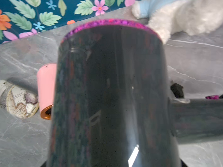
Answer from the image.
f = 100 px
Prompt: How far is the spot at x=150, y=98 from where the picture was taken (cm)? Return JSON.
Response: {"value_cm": 5.9}

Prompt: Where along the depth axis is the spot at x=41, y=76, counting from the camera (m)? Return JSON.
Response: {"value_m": 0.243}

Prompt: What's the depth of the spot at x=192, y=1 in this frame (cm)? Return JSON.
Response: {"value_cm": 19.2}

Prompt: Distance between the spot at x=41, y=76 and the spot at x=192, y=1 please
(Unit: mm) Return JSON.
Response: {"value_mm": 340}

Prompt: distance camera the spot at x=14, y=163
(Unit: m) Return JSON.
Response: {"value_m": 0.245}

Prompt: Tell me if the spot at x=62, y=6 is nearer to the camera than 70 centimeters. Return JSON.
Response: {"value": true}

